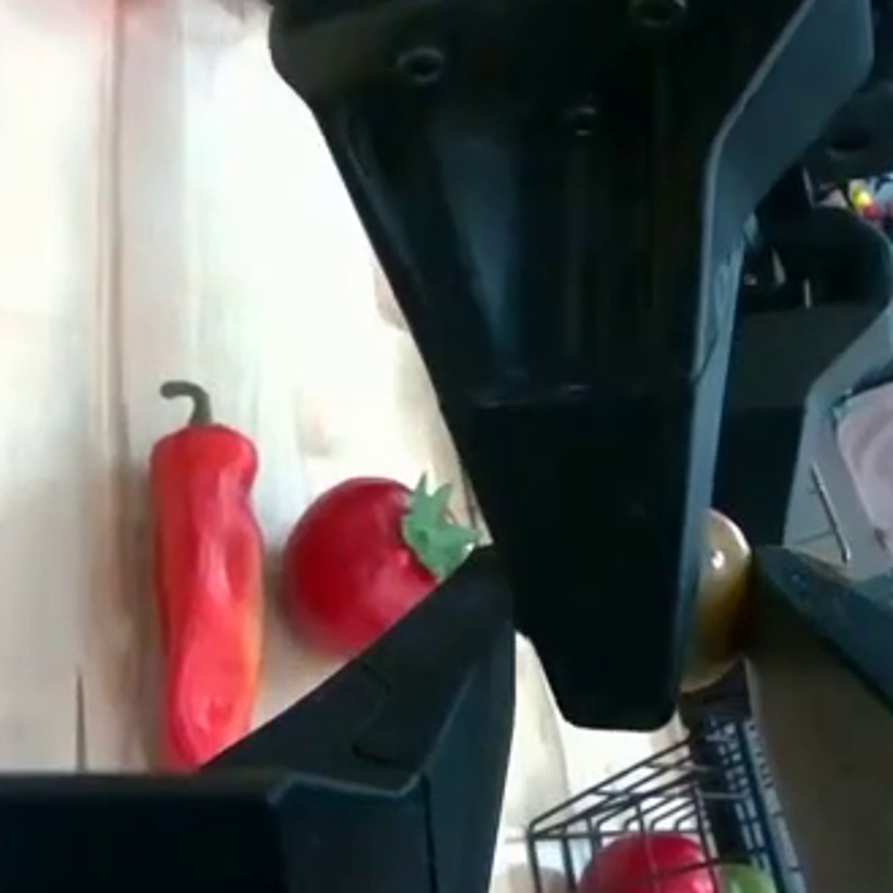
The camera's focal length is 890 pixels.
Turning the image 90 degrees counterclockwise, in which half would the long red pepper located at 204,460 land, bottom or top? Bottom
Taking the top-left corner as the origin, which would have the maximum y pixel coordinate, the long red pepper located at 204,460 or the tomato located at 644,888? The tomato
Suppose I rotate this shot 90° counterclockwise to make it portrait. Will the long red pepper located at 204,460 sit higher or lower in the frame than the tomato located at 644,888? Lower
